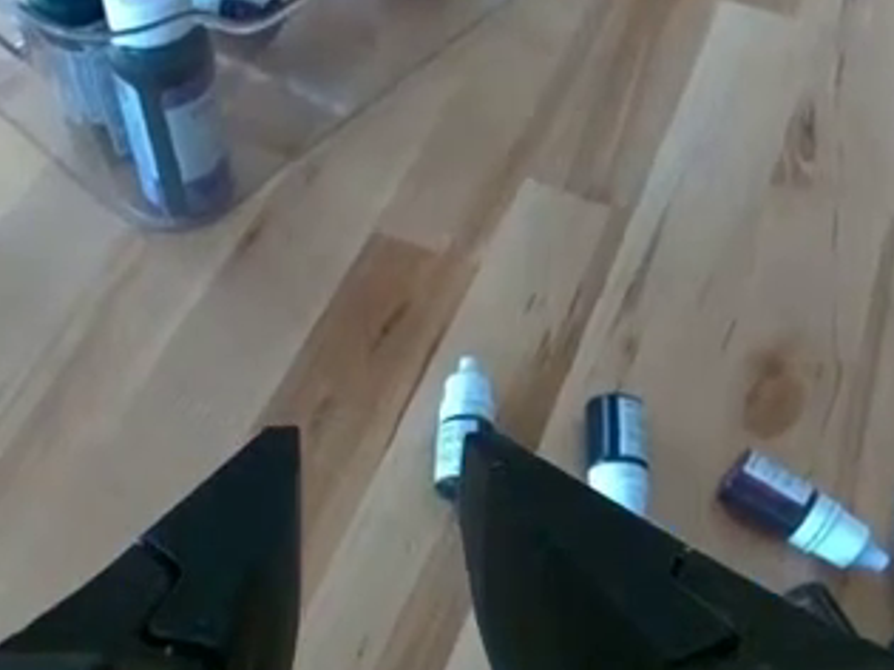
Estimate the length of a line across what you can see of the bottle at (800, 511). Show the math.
True size ~ 5.3 cm
Endpoints: (724, 474), (889, 556)
Size in the image = sqrt((889 - 724)**2 + (556 - 474)**2) = 184 px
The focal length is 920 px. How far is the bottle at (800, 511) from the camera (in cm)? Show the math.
Depth = focal length * true size / size in the image = 920 * 5.3 / 184 = 26.5 cm
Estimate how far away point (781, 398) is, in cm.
31.3
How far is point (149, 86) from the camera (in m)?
0.306
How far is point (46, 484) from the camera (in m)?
0.305
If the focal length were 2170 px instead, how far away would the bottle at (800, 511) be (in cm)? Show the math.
Depth = focal length * true size / size in the image = 2170 * 5.3 / 184 = 62.5 cm
